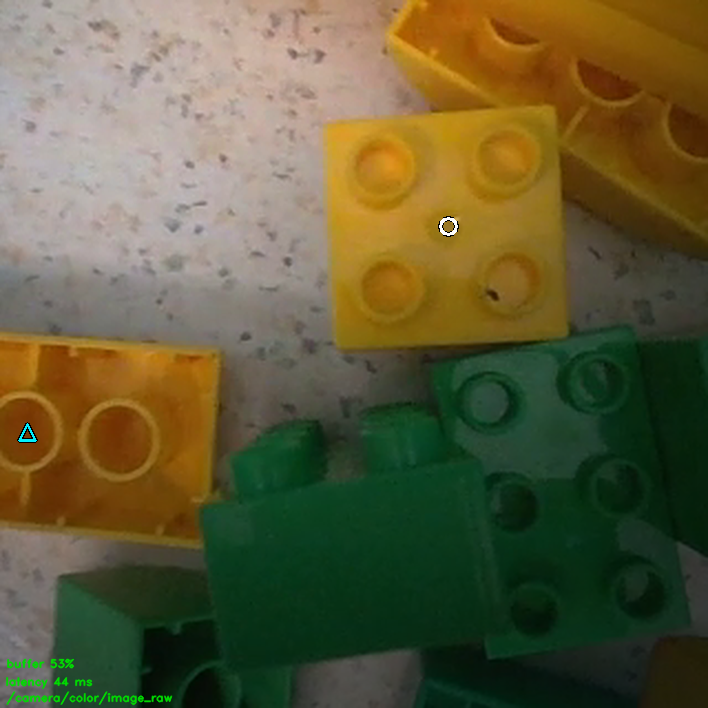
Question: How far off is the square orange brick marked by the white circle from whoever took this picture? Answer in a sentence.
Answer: The camera's distance to the square orange brick marked by the white circle comes out to 11.5 cm.

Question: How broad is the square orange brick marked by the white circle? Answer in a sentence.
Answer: The breadth of the square orange brick marked by the white circle is about 3.1 cm.

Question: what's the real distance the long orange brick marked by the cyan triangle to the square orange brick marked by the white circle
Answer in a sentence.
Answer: Taking depth into account, the long orange brick marked by the cyan triangle and the square orange brick marked by the white circle are 7.7 cm apart.

